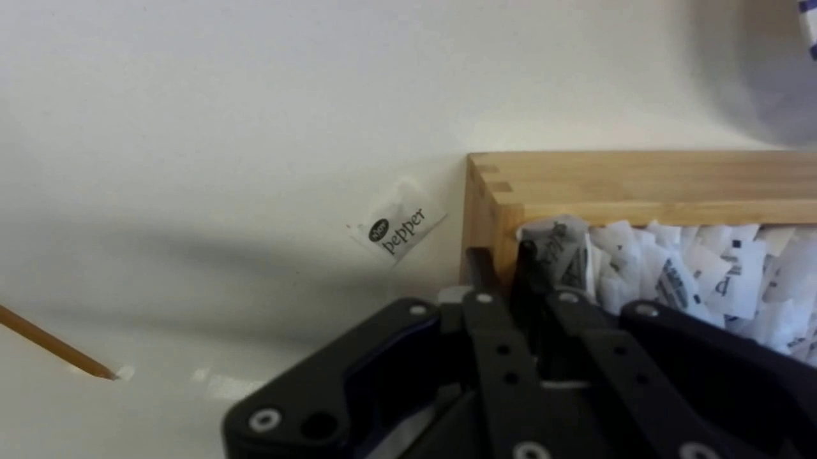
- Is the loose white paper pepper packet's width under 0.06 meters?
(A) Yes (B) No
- (A) Yes
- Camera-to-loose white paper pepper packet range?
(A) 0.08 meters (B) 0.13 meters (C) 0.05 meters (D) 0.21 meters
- (D) 0.21 meters
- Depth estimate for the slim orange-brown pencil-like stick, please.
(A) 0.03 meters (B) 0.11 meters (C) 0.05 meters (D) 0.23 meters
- (D) 0.23 meters
